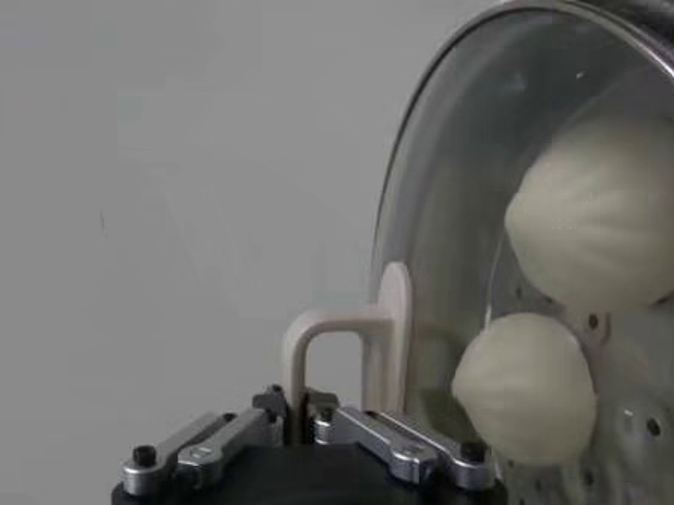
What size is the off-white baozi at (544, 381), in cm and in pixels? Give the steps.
True size ≈ 6.3 cm
Opposite edges: (475, 427), (582, 357)
Size in pixels = √((582 − 475)² + (427 − 357)²) = 128 px
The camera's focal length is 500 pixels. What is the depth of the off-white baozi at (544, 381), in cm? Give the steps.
Distance = focal length × true size ÷ size in pixels = 500 × 6.3 ÷ 128 = 24.6 cm
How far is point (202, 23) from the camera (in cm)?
49.7
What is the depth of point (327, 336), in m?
0.504
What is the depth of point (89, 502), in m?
0.490
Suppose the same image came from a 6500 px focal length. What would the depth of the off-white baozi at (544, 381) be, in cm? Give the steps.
Distance = focal length × true size ÷ size in pixels = 6500 × 6.3 ÷ 128 = 319.9 cm
